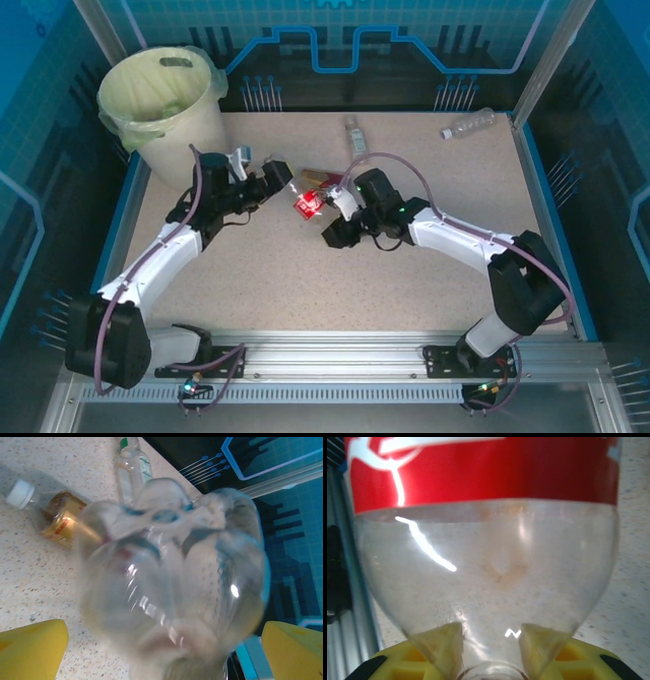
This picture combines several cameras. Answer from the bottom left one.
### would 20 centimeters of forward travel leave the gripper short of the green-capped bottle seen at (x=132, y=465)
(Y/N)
Y.

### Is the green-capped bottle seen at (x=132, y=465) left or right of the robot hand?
Left.

